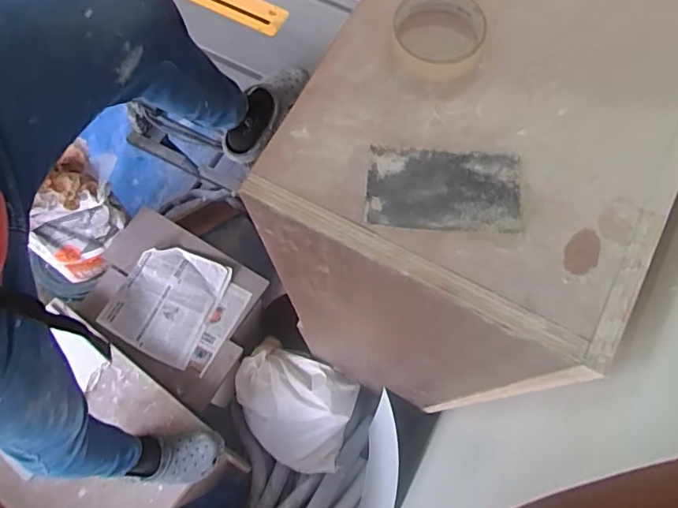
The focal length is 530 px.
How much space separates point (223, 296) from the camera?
4.950ft

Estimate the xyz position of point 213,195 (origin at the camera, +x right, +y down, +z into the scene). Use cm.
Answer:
(-39.6, -18.5, 167.4)

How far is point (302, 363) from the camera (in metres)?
1.503

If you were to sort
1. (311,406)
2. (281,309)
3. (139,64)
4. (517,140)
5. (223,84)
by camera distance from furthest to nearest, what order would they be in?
(281,309) → (311,406) → (223,84) → (139,64) → (517,140)

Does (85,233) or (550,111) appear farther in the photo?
(85,233)

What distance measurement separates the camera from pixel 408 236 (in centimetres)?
43.4

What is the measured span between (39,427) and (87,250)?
87.4 cm

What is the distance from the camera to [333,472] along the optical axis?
1.560 metres

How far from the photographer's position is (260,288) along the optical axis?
1528 mm

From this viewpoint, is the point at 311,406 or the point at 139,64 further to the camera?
the point at 311,406

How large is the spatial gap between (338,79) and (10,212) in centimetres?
40.6

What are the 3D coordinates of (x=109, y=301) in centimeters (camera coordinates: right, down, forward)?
(-61.8, 12.9, 143.4)

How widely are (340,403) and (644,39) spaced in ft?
4.074

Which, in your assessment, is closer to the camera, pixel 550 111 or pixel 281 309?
pixel 550 111

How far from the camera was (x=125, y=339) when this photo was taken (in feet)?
4.643

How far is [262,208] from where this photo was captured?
465 mm

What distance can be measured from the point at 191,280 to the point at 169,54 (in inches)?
34.24

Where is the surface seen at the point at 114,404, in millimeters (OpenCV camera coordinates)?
(-556, 372, 1317)

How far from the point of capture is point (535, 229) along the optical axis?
0.436 meters

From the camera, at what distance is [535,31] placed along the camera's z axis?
1.626 ft

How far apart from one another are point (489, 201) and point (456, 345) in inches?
7.45

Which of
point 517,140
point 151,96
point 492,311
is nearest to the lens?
point 492,311

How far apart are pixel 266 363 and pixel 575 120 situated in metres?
1.217
